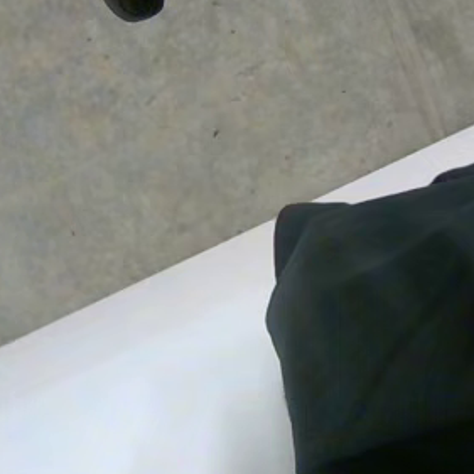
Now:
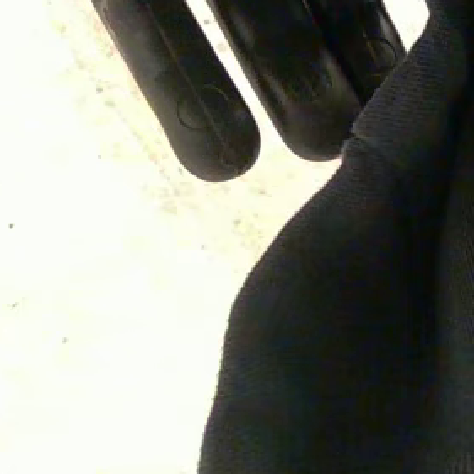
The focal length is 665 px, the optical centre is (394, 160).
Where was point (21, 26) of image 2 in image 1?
out of view
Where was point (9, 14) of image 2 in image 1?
out of view
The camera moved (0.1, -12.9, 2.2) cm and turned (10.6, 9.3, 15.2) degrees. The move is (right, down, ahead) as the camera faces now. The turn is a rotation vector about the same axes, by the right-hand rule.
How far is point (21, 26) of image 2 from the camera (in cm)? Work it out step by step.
In image 1: out of view, so can't triangulate
Depth by eye ≈ 57.8 cm
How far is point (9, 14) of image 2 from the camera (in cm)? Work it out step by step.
In image 1: out of view, so can't triangulate
Depth by eye ≈ 57.5 cm
